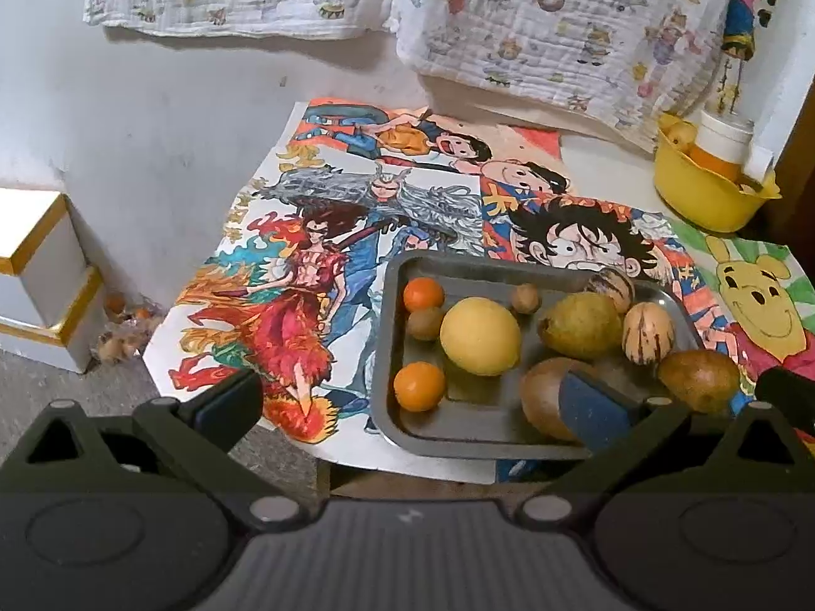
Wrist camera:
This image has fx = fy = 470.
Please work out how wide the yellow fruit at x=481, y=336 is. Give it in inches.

Edge to edge, the yellow fruit at x=481, y=336 spans 2.3 in.

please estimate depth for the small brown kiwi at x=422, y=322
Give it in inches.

In this image, the depth of the small brown kiwi at x=422, y=322 is roughly 13.7 in.

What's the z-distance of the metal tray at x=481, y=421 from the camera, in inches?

Relative to the camera, the metal tray at x=481, y=421 sits at a depth of 12.1 in.

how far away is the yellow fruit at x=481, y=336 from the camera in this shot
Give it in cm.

The yellow fruit at x=481, y=336 has a depth from the camera of 31.6 cm.

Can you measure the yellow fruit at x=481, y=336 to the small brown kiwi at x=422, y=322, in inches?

Measured in 3D, the distance from the yellow fruit at x=481, y=336 to the small brown kiwi at x=422, y=322 is 2.0 in.

